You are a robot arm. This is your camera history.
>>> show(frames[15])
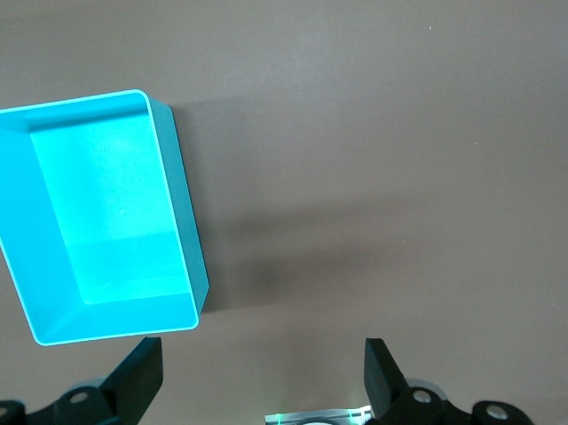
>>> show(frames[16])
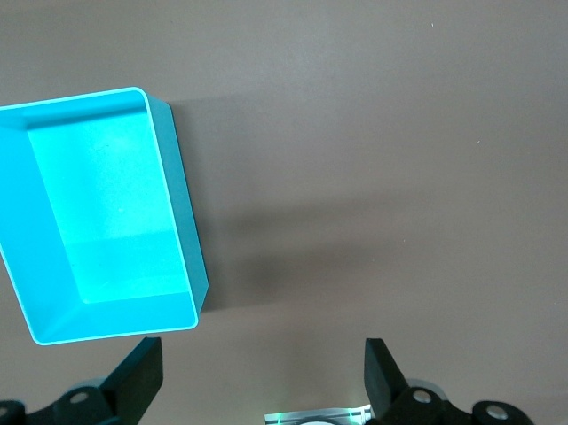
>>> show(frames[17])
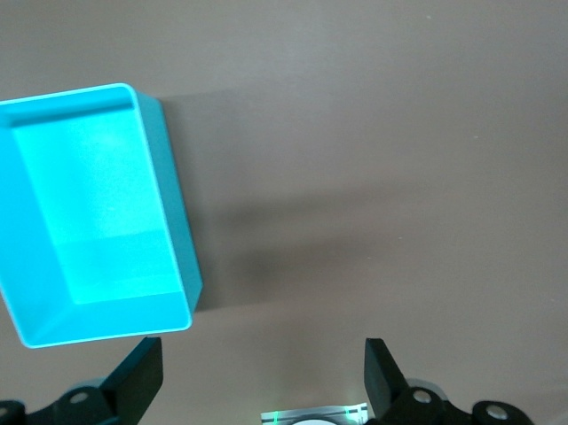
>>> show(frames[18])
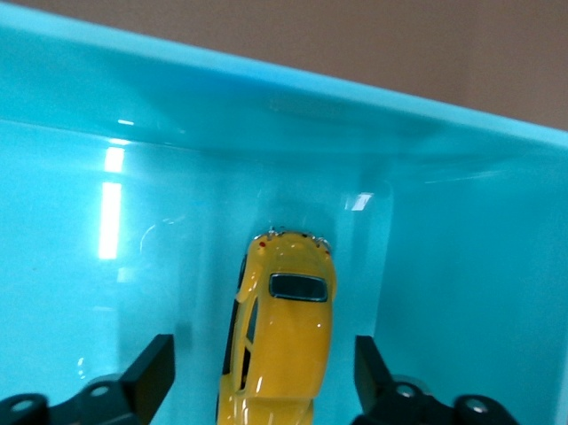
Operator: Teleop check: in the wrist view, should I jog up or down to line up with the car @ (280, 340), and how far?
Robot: 0.011 meters up.
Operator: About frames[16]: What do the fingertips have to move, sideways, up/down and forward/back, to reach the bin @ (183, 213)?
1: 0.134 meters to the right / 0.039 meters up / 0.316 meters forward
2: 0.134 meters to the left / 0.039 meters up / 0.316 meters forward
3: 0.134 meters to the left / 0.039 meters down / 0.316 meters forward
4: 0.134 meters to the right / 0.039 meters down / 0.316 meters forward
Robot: 2: 0.134 meters to the left / 0.039 meters up / 0.316 meters forward
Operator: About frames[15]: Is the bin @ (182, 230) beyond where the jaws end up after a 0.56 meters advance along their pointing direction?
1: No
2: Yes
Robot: 1: No
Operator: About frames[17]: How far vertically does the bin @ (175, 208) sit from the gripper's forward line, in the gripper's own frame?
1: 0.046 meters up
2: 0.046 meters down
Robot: 1: 0.046 meters up
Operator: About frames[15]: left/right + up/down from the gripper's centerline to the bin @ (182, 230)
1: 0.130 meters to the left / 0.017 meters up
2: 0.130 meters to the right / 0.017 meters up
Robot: 1: 0.130 meters to the left / 0.017 meters up
